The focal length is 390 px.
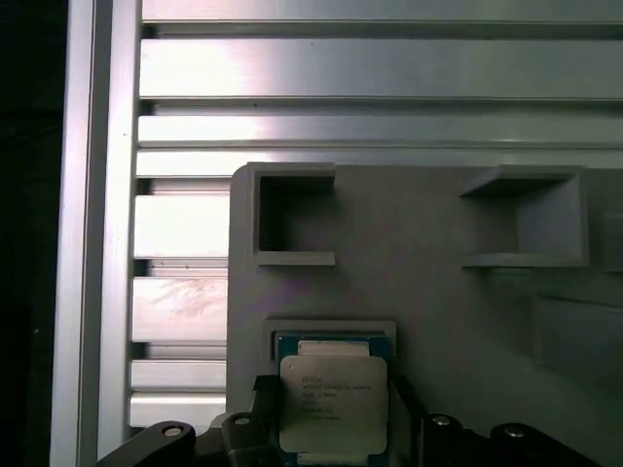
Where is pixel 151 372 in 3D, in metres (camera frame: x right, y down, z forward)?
(-0.076, 0.065, 0.184)

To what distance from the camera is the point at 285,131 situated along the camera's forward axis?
0.627 feet

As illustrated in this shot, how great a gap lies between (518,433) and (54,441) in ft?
0.65

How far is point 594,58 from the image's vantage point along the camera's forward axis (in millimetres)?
192

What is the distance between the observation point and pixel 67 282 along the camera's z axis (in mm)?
185

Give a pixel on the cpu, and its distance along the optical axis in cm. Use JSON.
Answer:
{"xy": [333, 403], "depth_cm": 14.8}

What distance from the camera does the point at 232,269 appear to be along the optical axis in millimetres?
180

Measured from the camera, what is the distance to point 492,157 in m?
0.19

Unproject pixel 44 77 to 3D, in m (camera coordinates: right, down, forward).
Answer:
(-0.719, -0.434, 1.035)

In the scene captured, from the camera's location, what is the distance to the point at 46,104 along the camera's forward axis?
3.388 ft

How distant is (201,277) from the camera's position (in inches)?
7.36

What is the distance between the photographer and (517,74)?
19.2 cm

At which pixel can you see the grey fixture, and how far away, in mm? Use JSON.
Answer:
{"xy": [438, 282], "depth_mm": 179}

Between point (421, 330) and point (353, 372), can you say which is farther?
point (421, 330)

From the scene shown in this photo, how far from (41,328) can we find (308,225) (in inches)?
43.29

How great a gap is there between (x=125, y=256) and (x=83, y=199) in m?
0.04

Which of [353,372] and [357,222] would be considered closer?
[353,372]

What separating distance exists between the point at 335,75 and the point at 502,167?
0.309 ft
